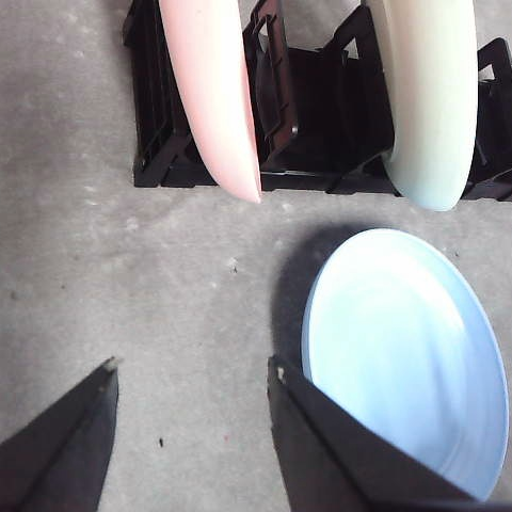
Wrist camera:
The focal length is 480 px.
In its own frame, the gripper should go toward the pink plate located at (214, 85) by 8mm to the right and 67mm up.
In its own frame, the gripper should go toward the rack located at (315, 117) by 93mm to the right and 40mm up.
In its own frame, the gripper should go toward the cream plate located at (427, 97) by 121mm to the right and 60mm up.
Taken left-right from the claw, the blue plate located at (404, 352) is located 162mm to the right.
